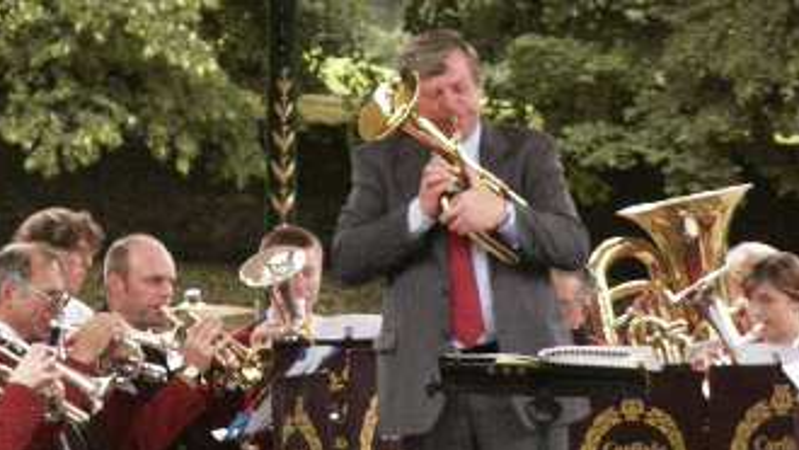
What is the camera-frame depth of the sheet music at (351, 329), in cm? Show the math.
Edges: (310, 329), (381, 327)
Actual span across the view ≈ 24.9 cm
Span in pixels = √((381 − 310)² + (329 − 327)²) = 71 px
Focal length ≈ 5730 px
Depth = focal length × actual span / span in pixels = 5730 × 24.9 / 71 = 2009.5 cm
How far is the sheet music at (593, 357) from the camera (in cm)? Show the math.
Edges: (538, 353), (664, 360)
Actual span across the view ≈ 35.8 cm
Span in pixels = √((664 − 538)² + (360 − 353)²) = 126 px
Depth = focal length × actual span / span in pixels = 5730 × 35.8 / 126 = 1628.0 cm
